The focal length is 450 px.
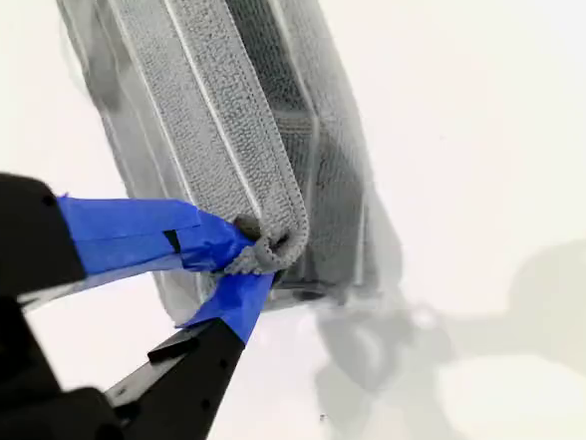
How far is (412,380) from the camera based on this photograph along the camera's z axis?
18.2 cm

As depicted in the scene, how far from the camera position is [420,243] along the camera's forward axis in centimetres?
17.7

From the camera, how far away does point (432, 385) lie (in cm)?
17.9

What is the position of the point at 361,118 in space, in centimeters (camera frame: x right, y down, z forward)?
(2.8, -4.2, 18.3)

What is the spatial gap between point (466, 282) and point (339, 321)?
2.20 inches

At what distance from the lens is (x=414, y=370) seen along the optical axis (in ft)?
0.596

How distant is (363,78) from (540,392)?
13.5 cm

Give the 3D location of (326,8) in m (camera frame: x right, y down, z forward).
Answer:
(0.014, -0.087, 0.185)

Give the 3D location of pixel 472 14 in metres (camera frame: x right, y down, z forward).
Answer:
(0.065, -0.075, 0.162)

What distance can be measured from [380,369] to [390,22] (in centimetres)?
14.0

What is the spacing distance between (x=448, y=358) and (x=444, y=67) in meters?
0.111

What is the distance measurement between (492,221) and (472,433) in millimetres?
80

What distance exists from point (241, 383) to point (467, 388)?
0.105 m

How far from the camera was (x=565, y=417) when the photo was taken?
0.156m

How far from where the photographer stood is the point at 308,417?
0.207 m

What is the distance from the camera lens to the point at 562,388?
0.157m

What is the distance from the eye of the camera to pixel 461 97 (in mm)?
166

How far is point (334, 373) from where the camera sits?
0.199m
